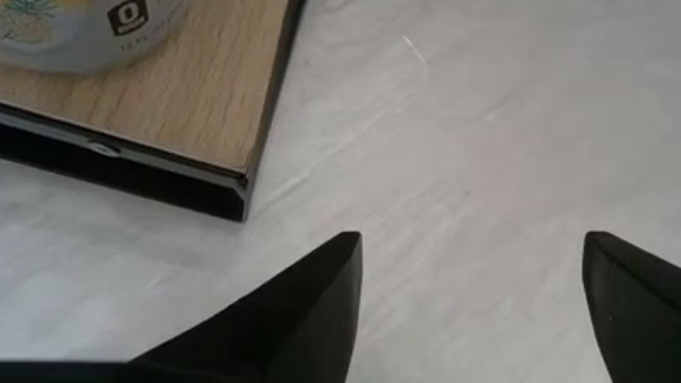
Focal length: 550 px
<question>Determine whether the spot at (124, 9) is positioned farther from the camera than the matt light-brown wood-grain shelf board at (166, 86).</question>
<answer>no</answer>
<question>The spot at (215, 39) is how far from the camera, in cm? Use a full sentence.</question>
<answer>The camera sees the spot at (215, 39) at a depth of 15.0 cm.</answer>
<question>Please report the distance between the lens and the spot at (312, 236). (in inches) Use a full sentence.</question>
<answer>The spot at (312, 236) appears at a camera distance of 7.4 in.</answer>
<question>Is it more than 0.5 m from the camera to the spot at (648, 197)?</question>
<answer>no</answer>
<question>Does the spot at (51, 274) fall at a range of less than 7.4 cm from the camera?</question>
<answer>no</answer>
